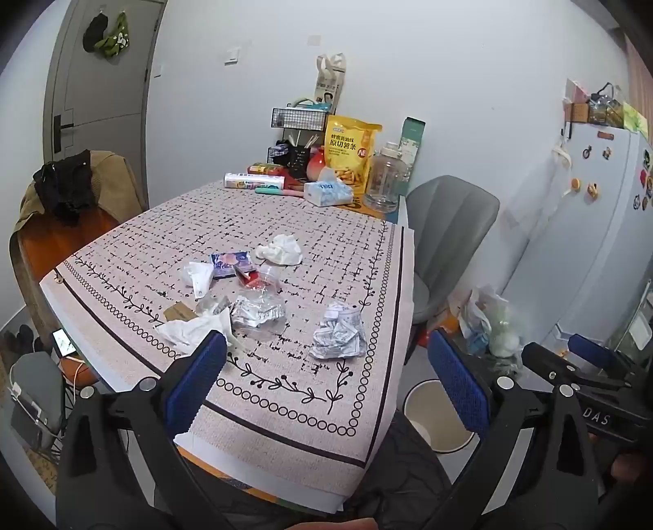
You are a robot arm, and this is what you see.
Work out how long the soft white tissue located at [282, 251] is.
A. 0.140 m
B. 0.083 m
C. 0.235 m
B
